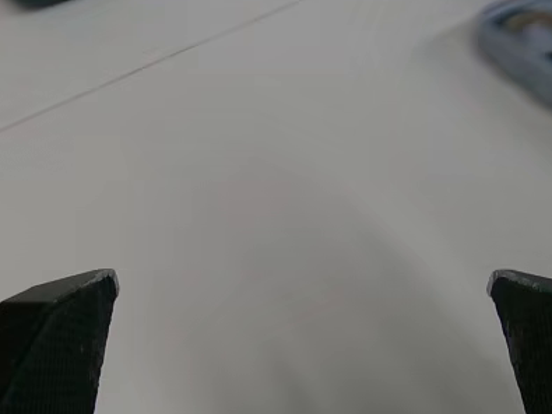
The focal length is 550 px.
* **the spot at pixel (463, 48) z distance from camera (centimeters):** 33.4
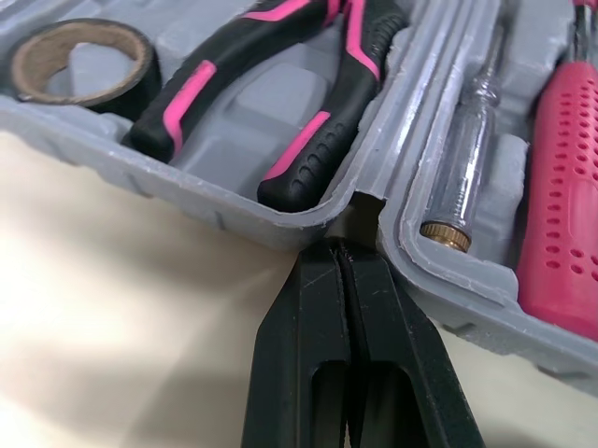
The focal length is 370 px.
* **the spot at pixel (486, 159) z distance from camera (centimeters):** 11.3
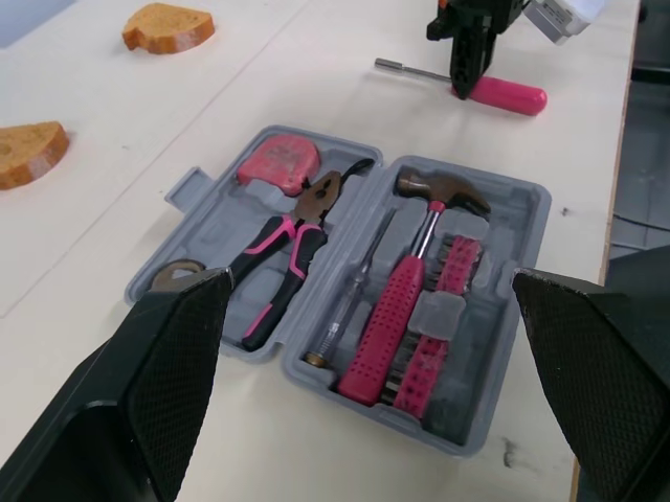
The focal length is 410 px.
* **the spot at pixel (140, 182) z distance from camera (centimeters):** 38.9
